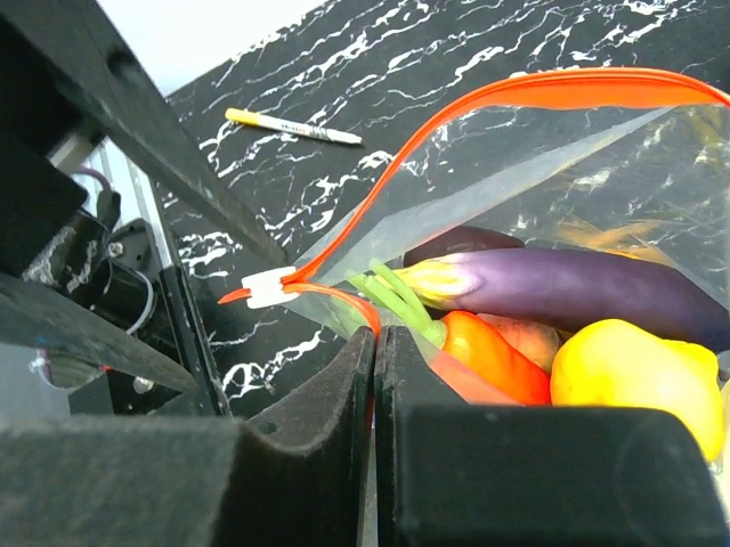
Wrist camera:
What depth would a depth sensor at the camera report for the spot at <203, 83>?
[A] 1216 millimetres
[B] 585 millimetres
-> [B]
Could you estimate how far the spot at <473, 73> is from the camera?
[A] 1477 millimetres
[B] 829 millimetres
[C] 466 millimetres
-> [C]
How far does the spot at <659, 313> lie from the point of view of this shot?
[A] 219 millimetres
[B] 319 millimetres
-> [A]
